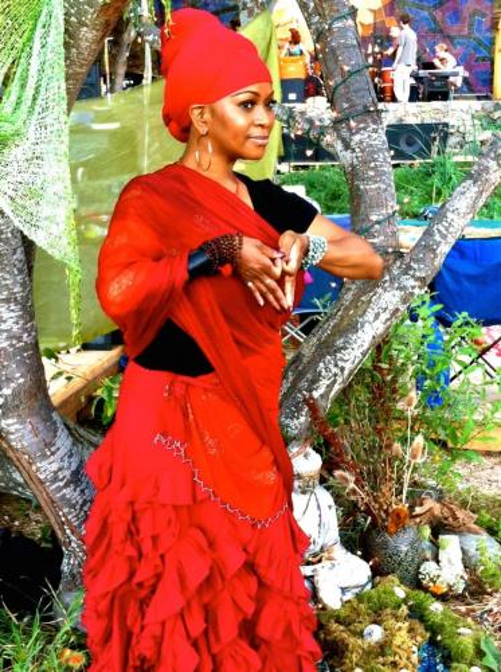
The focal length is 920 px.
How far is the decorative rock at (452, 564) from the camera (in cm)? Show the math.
Endpoints: (445, 534), (458, 595)
Real size ≈ 24.2 cm
Size in the image = √((458 − 445)² + (595 − 534)²) = 62 px
Depth = focal length × real size ÷ size in the image = 920 × 24.2 ÷ 62 = 359.1 cm
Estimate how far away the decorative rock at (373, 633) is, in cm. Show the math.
Endpoints: (362, 633), (384, 633)
Real size ≈ 7.2 cm
Size in the image = 384 − 362 = 22 px
Depth = focal length × real size ÷ size in the image = 920 × 7.2 ÷ 22 = 301.1 cm
